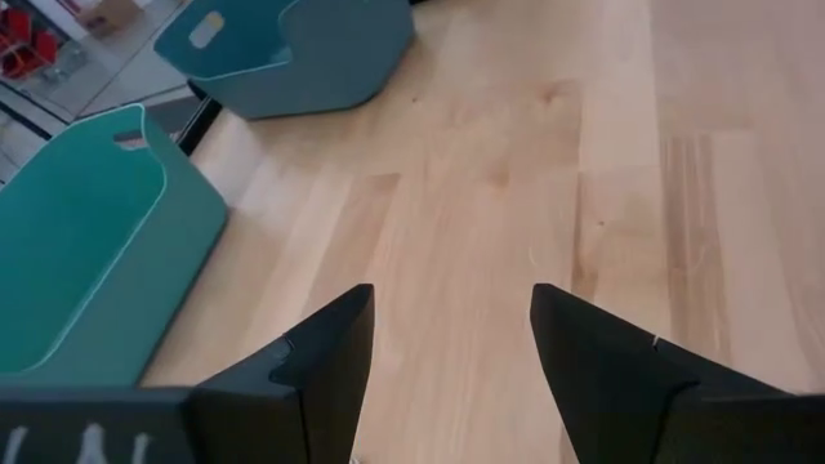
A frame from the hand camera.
In the gripper frame, how far must I translate up or down so I'm aligned with the blue bin near (299, 58)? The up/down offset of the blue bin near (299, 58) from the tool axis, in the tool frame, is 7.9 centimeters up.
Lateral offset, tool tip to the blue bin near (299, 58)? The TCP must translate sideways to align with the blue bin near (299, 58), by 11.7 centimeters left.
how far in front of the tool tip is the blue bin near (299, 58), along the approach The forward offset of the blue bin near (299, 58) from the gripper's fingertips along the gripper's axis is 31.5 centimeters.
